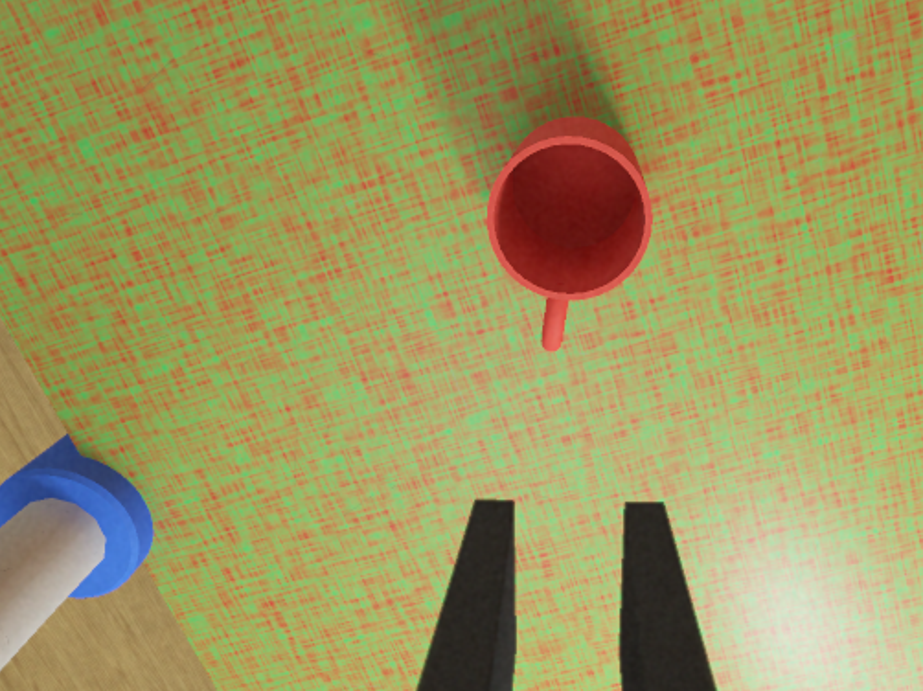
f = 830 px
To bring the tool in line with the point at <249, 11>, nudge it left.
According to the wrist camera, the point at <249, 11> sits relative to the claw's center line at 83 mm up.
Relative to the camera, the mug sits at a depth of 424 mm.
